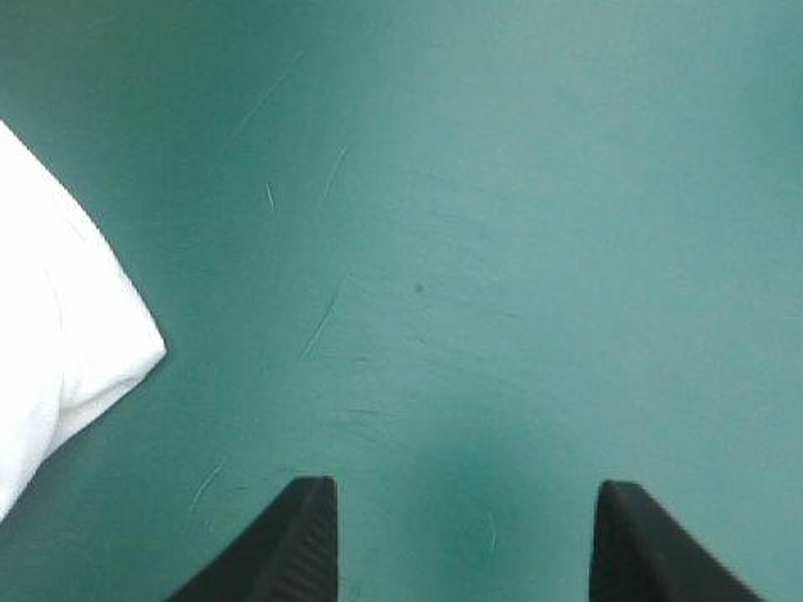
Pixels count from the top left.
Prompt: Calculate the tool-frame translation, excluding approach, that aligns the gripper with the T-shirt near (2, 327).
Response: 7.1 inches left, 1.8 inches down

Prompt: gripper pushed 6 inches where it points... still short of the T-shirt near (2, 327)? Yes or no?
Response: yes

